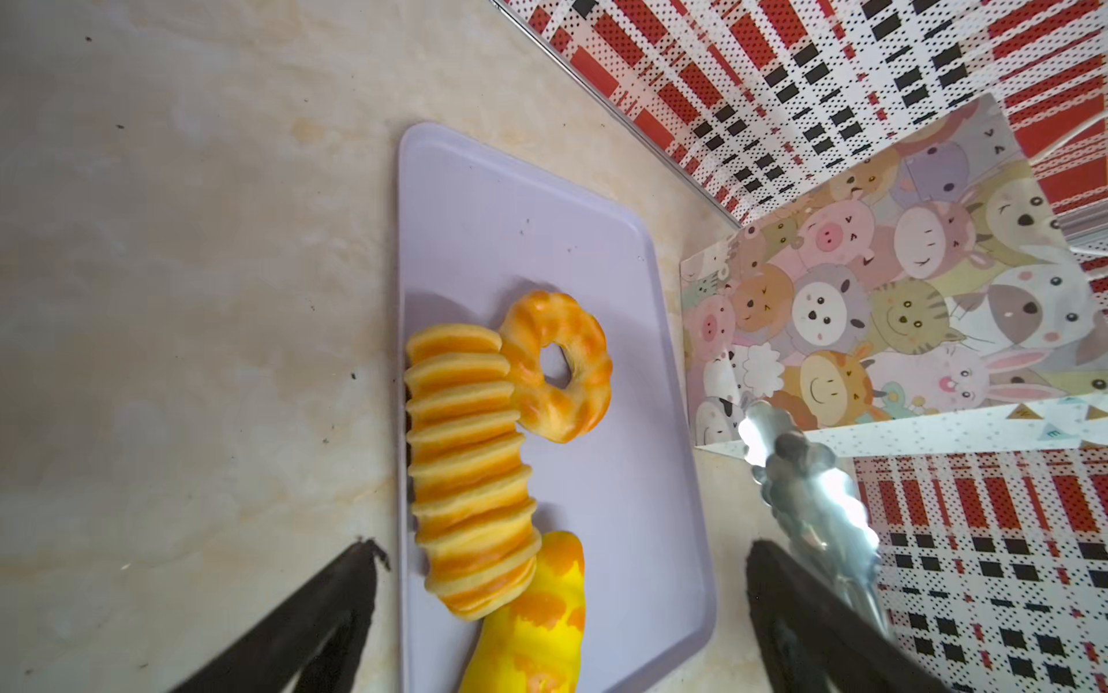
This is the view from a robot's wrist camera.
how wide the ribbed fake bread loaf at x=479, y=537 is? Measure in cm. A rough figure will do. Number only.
6
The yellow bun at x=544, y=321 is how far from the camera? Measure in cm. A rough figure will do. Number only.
28
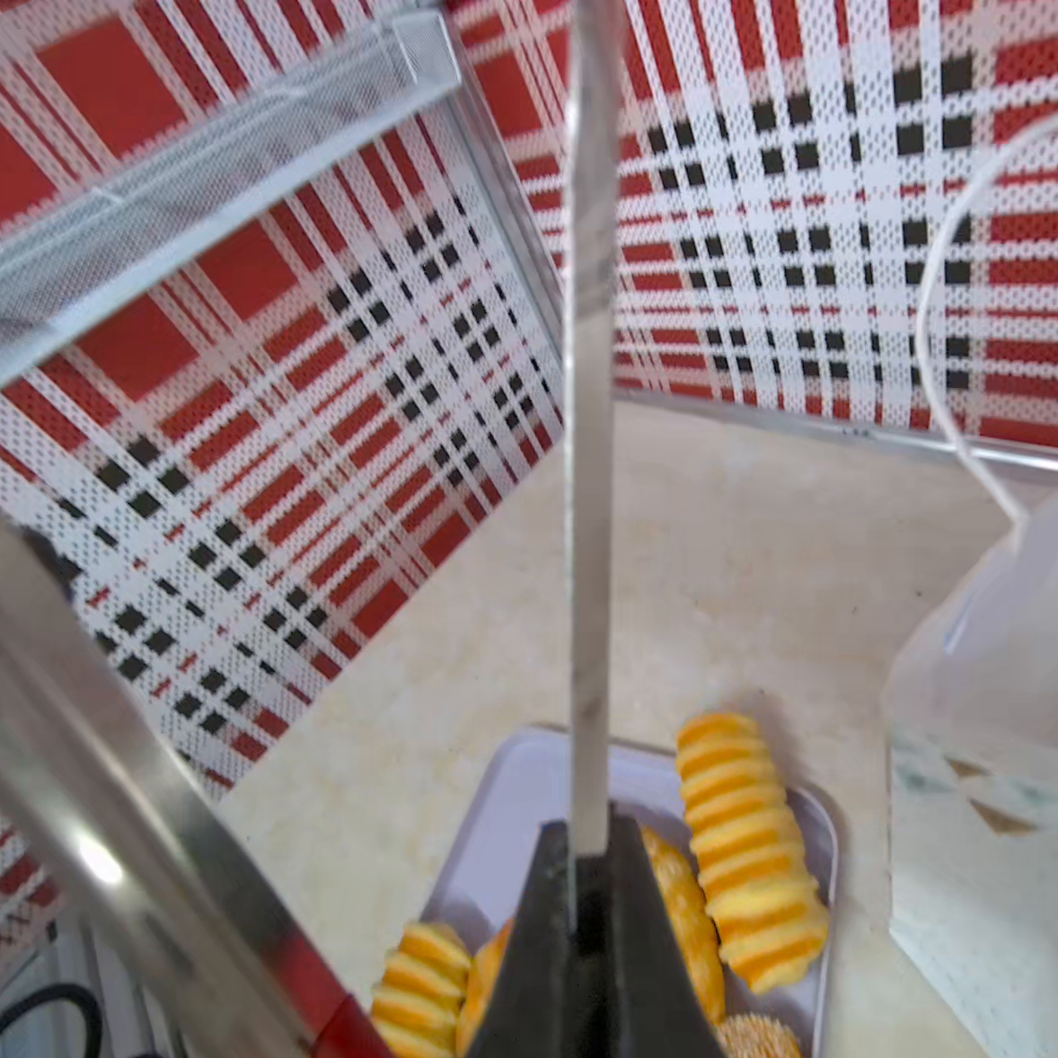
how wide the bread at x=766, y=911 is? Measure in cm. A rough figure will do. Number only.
6
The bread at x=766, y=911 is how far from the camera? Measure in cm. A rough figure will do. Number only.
33
